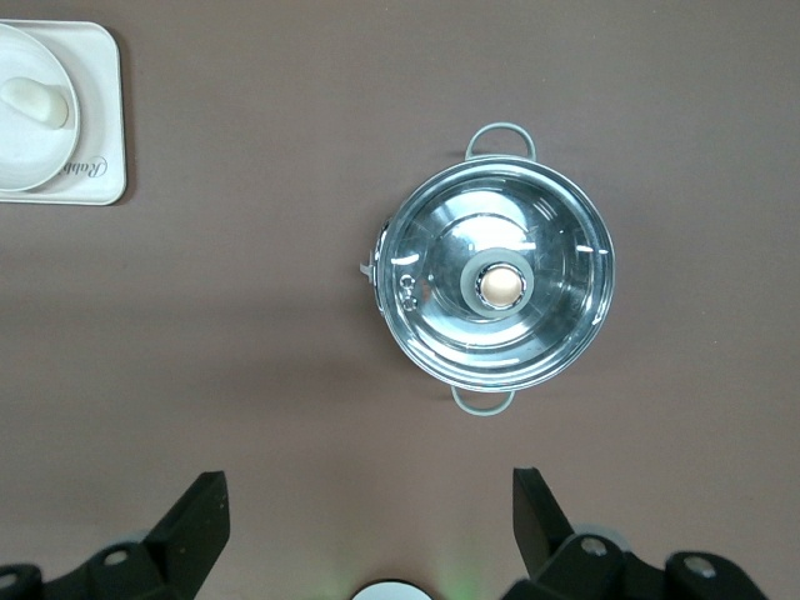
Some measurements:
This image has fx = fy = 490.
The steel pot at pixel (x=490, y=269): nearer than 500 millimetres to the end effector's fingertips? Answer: Yep.
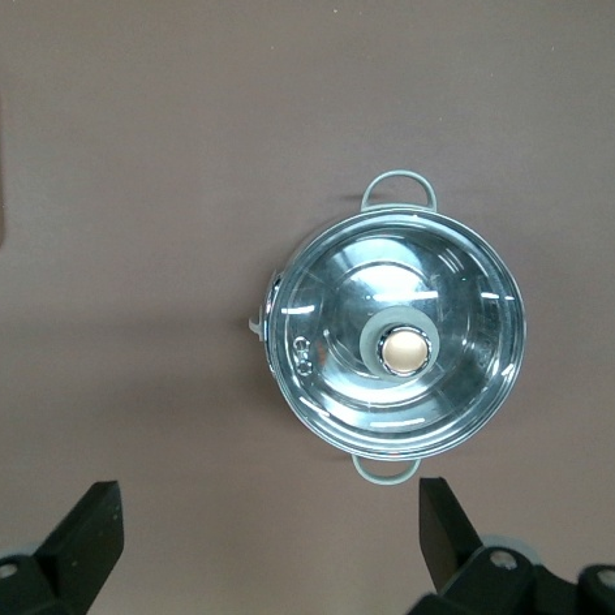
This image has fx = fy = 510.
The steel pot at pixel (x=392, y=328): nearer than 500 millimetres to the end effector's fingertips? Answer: Yep.
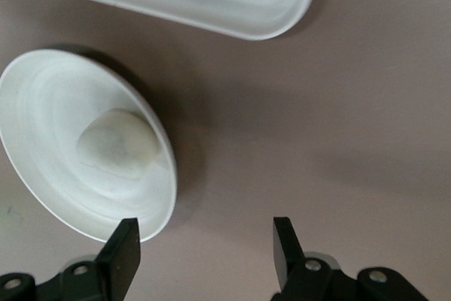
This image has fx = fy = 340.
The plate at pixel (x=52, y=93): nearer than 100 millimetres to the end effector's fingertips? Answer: Nope.
